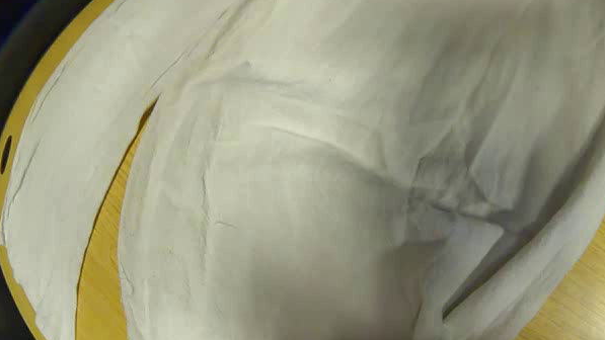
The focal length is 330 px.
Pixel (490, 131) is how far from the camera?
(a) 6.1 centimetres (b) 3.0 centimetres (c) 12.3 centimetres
c
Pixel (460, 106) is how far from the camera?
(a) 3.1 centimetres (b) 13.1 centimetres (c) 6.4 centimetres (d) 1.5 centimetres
b
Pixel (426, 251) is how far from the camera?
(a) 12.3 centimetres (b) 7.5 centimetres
a
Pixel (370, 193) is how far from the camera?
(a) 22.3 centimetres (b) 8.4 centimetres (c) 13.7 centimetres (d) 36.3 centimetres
c
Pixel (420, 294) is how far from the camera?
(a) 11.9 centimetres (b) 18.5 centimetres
a
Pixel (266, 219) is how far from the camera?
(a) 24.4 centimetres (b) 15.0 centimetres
b
